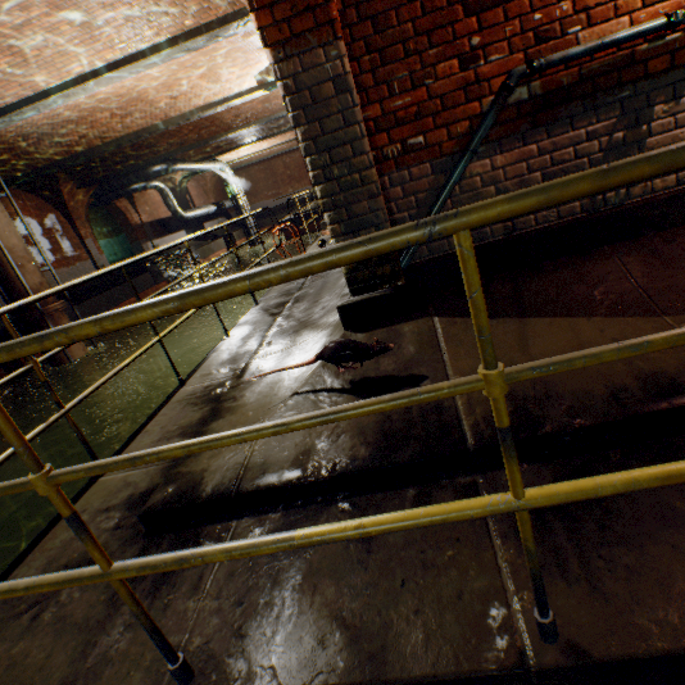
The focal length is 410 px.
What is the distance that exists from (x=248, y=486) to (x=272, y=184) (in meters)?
37.7

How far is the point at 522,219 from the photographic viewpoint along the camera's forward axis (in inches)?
112

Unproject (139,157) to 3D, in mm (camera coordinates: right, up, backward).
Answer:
(-8336, 7690, -16972)

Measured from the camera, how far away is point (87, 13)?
6.01 metres

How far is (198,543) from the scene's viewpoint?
2159 mm

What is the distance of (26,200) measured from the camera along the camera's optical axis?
56.3 feet

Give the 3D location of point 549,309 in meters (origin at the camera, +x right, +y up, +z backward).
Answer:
(1.34, 0.22, -2.58)

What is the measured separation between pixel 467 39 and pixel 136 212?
25.1m

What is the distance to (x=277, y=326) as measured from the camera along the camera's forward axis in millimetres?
4737

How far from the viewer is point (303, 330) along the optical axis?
418 cm

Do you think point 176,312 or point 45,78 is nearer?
point 176,312

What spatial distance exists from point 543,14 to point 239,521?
341 cm

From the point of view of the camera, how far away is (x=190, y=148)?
1711 centimetres

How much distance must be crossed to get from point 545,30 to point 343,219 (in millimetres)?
1698

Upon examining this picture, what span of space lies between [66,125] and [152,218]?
1486 centimetres

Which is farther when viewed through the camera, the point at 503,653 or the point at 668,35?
the point at 668,35

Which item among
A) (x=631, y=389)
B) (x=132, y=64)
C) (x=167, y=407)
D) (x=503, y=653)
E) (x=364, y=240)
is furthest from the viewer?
(x=132, y=64)

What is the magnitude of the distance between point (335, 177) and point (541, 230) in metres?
1.48

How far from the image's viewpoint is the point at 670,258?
98.6 inches

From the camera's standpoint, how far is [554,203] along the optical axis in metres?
0.76

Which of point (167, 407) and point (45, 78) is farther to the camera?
point (45, 78)

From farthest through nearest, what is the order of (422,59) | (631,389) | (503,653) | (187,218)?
(187,218), (422,59), (631,389), (503,653)

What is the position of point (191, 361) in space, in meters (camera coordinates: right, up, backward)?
(-7.41, -0.85, -20.78)
